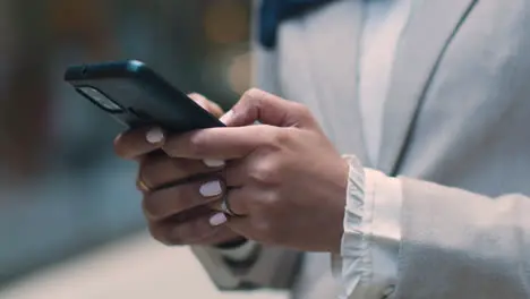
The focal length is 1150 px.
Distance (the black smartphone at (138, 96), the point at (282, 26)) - 0.31 meters
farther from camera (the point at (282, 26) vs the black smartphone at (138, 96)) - the point at (282, 26)
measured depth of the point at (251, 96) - 0.84 meters
